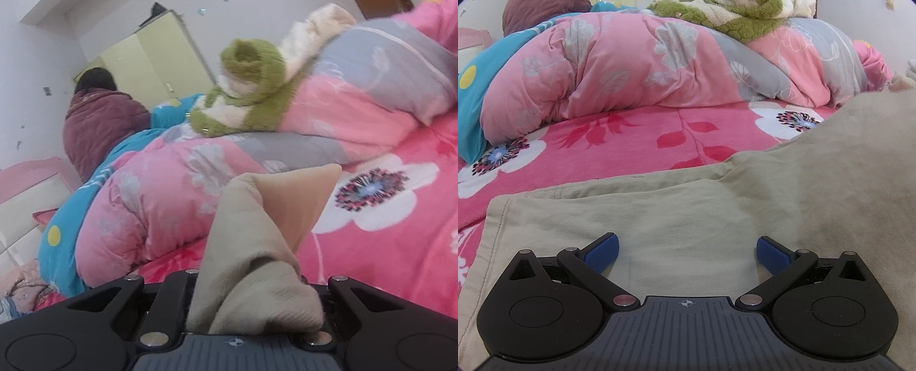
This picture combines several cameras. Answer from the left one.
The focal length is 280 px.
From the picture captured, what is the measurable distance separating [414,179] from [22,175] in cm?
165.4

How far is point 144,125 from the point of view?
3.575ft

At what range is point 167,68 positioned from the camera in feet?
6.908

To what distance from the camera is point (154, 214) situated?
55.9 cm

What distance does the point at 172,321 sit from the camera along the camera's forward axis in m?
0.064

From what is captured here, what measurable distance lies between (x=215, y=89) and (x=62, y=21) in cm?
285.0

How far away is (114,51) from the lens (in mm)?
2030

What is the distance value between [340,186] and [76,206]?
635mm

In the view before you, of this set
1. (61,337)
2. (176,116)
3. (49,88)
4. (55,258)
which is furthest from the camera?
(49,88)

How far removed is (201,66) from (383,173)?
6.468 ft

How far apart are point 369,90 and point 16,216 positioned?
1459mm

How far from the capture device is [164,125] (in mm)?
1082

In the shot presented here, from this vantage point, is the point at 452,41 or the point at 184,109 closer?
the point at 452,41

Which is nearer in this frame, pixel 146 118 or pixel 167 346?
pixel 167 346

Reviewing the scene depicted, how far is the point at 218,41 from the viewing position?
2.357 m

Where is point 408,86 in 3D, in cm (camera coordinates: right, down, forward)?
(35.5, -20.0, 44.5)

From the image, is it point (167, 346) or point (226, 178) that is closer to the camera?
point (167, 346)

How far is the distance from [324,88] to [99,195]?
0.563m

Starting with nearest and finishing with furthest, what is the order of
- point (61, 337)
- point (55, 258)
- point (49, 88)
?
point (61, 337) < point (55, 258) < point (49, 88)

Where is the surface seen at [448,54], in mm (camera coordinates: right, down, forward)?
(484, -299, 426)

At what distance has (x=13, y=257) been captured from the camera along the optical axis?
3.044ft

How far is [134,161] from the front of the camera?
631mm

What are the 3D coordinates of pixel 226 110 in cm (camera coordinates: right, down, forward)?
(-0.4, -15.1, 55.0)
